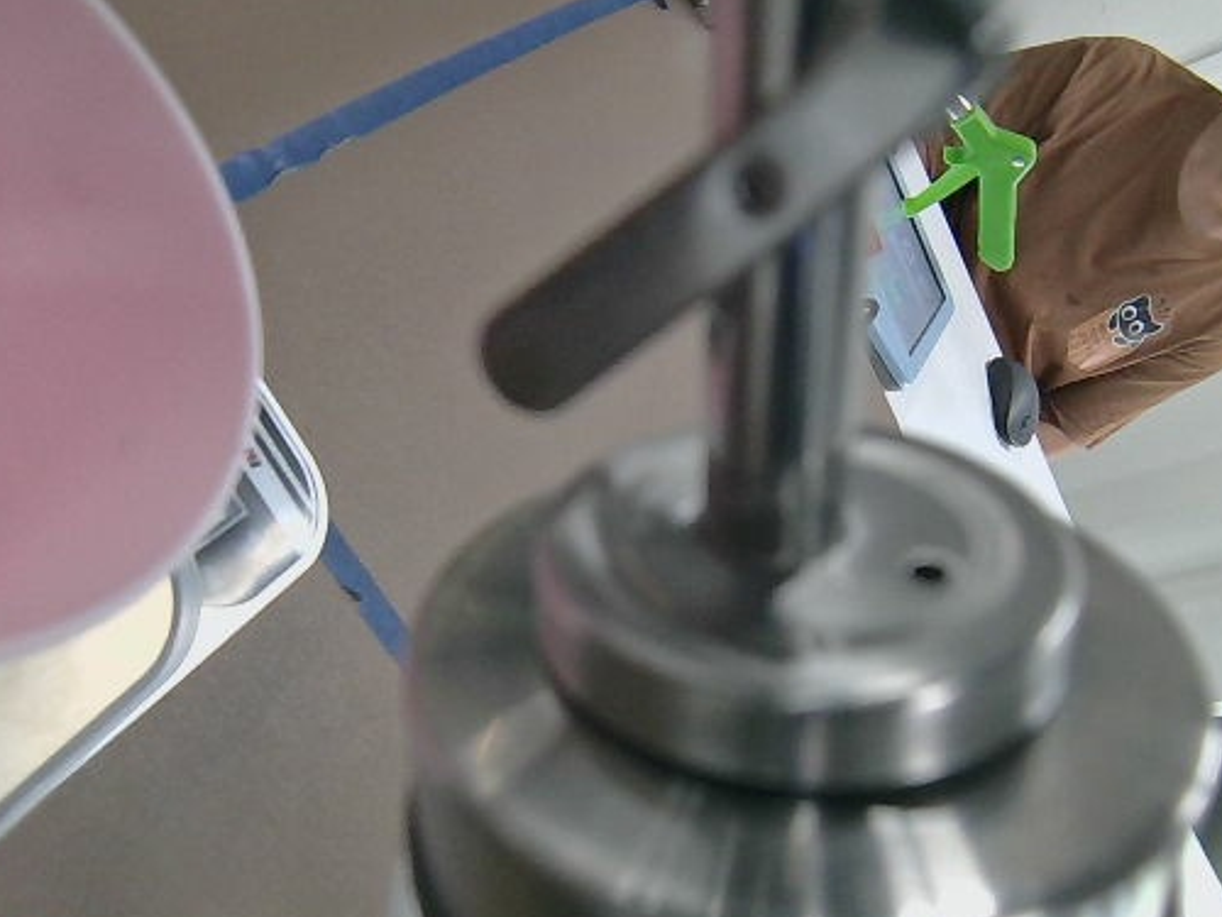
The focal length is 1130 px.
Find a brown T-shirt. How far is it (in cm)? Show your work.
Position in the image: (1125, 306)
Endpoints: (1041, 48), (1185, 388)
Apparent size = sqrt((1185 - 1041)**2 + (388 - 48)**2) = 369 px
Physical size ~ 46.0 cm
Depth = focal length * physical size / apparent size = 1130 * 46.0 / 369 = 140.9 cm
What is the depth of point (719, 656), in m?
0.120
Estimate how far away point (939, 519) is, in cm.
14.0
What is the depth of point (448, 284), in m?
0.345
